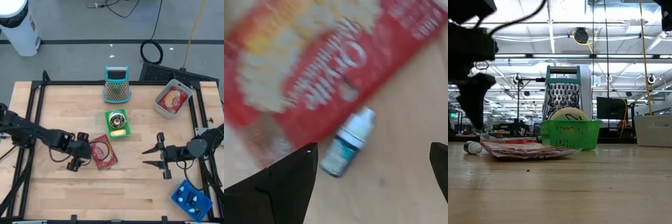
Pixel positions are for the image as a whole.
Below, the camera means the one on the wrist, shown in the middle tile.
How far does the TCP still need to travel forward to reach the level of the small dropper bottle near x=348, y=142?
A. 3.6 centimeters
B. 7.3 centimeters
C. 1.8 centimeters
C. 1.8 centimeters
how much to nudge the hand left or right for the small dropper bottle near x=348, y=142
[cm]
Left by 1.4 centimeters.
